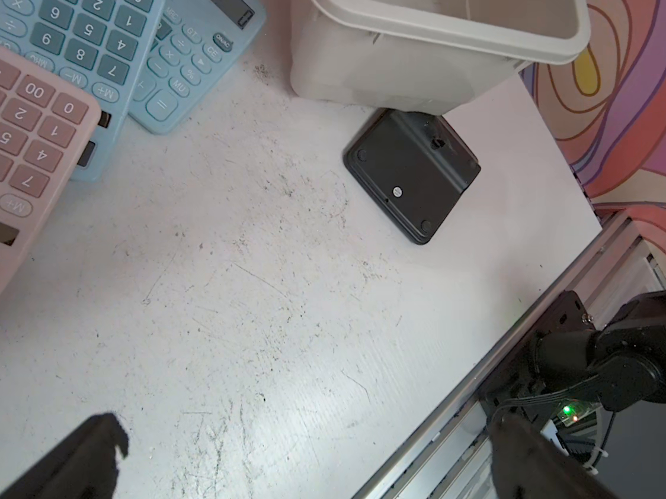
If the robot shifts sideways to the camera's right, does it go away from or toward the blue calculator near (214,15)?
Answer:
away from
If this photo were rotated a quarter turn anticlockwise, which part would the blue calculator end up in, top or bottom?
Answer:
bottom
